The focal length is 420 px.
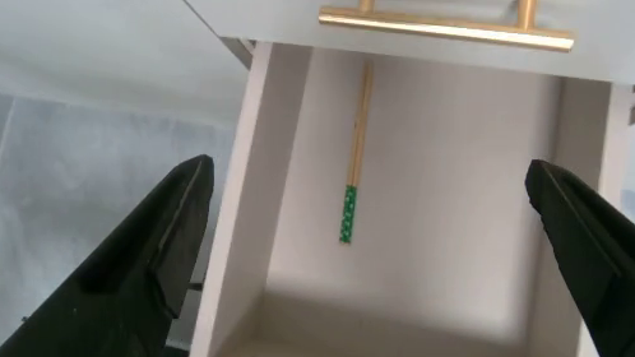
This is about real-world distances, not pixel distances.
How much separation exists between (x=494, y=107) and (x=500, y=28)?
27.7cm

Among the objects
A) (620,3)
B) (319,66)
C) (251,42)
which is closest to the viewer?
(620,3)

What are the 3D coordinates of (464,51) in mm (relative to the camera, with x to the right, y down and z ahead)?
(115, -99, 319)

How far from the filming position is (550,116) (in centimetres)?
48.9

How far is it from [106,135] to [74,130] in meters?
0.090

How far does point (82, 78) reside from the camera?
602mm

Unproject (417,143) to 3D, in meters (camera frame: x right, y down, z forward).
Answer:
(0.126, -0.044, 0.518)

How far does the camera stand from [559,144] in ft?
1.556

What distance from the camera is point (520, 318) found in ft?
1.549

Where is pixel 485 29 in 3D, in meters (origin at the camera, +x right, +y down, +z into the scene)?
(0.102, -0.091, 0.249)

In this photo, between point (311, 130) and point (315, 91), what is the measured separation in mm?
51

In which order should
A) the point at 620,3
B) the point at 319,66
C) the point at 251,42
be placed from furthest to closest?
the point at 319,66 > the point at 251,42 > the point at 620,3

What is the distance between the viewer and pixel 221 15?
0.328 meters

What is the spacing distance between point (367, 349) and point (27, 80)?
645 mm

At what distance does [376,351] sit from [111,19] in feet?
1.478

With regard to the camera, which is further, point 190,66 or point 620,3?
point 190,66

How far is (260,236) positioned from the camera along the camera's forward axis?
487mm

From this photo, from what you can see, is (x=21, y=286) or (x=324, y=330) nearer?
(x=324, y=330)

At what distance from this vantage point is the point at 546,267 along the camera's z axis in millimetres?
448

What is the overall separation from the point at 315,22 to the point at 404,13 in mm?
70

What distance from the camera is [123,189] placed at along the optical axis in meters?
1.012

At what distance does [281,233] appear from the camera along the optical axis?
1.782ft

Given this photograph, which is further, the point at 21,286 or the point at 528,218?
the point at 21,286
